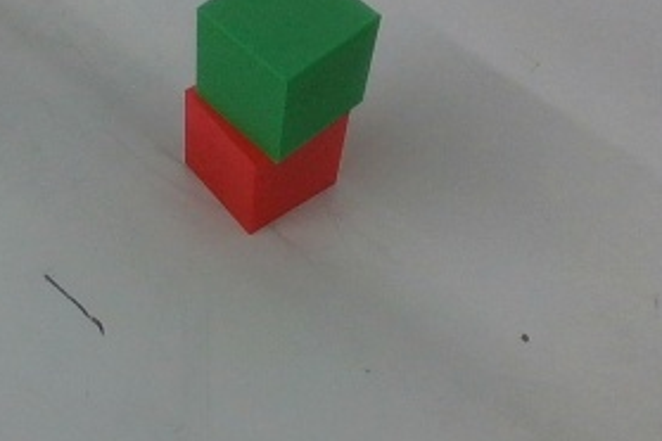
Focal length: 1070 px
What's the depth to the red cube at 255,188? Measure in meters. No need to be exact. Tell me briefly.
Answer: 0.45 meters, roughly.
